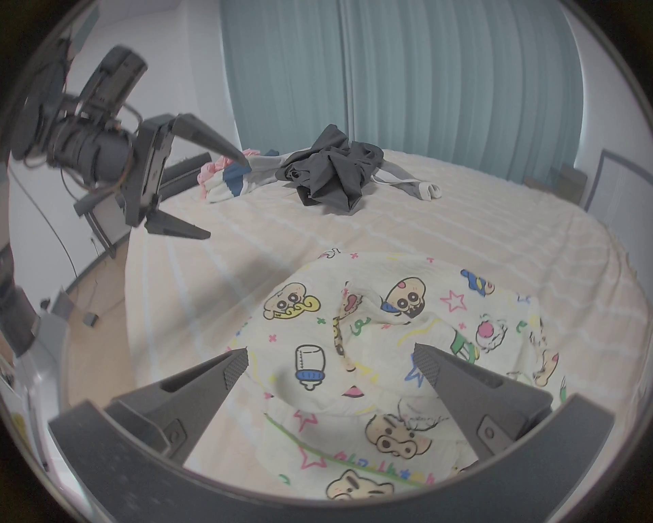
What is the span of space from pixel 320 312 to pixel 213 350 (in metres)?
0.14

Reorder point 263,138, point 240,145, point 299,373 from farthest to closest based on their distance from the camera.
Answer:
point 240,145, point 263,138, point 299,373

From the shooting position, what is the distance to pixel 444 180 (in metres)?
0.55

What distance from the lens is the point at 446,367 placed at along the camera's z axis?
63mm

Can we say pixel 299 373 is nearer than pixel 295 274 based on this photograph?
Yes

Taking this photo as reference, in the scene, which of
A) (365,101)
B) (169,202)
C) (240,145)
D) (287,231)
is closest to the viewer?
(287,231)

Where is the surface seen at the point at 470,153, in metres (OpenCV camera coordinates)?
(1.005, -0.750, 0.886)

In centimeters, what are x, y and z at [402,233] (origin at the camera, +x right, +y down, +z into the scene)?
(14.2, -5.3, 30.8)

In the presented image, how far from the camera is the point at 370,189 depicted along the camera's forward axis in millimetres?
483

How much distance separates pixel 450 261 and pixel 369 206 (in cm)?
22.0

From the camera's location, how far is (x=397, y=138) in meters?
1.11

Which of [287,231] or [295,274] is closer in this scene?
[295,274]

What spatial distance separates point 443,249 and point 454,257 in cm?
2.4

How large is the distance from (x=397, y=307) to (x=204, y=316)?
0.776 ft

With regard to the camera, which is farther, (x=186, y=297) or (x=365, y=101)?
(x=365, y=101)

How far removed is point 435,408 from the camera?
3.86 inches

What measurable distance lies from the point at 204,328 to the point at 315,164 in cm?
36.7

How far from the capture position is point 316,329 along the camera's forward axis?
0.452 feet

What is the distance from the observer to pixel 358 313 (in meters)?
0.15

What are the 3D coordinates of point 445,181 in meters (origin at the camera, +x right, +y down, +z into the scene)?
(0.449, -0.301, 0.546)

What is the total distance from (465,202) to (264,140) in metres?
2.13

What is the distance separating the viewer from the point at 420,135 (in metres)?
1.01

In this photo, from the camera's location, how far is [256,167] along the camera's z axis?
53.5 centimetres
